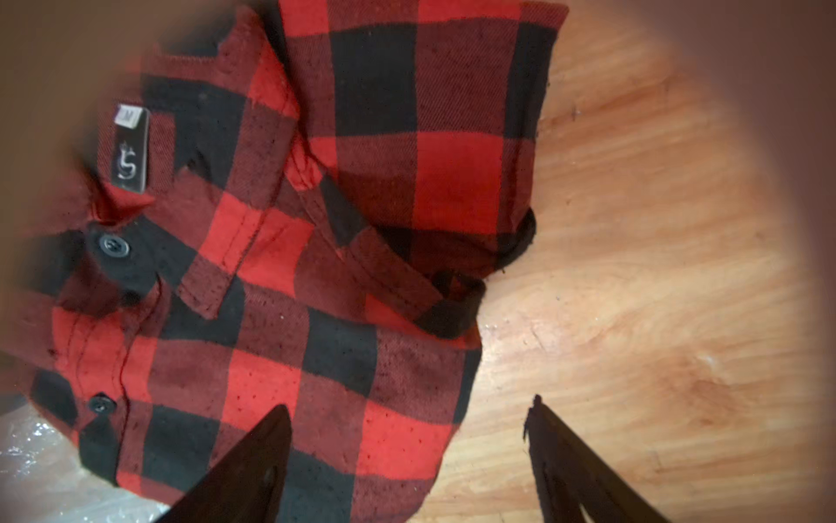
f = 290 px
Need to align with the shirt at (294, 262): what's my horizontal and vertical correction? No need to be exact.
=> 6 centimetres to the left, then 2 centimetres up.
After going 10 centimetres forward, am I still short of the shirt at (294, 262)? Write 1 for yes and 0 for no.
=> 0
